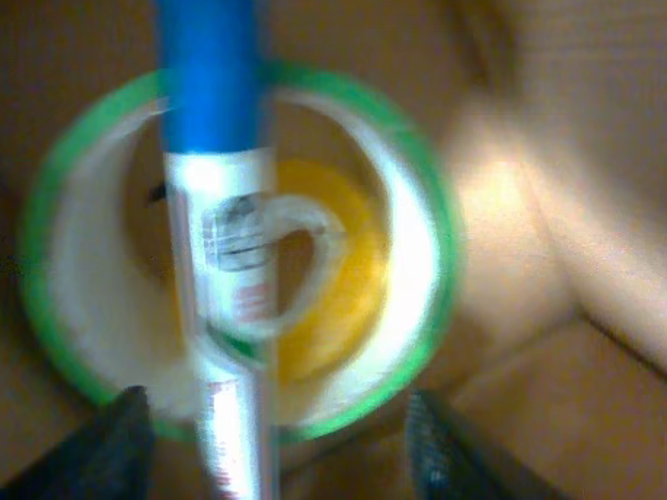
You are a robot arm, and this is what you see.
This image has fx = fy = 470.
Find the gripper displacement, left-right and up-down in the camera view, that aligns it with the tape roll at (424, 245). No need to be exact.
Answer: Right 3 cm and up 3 cm
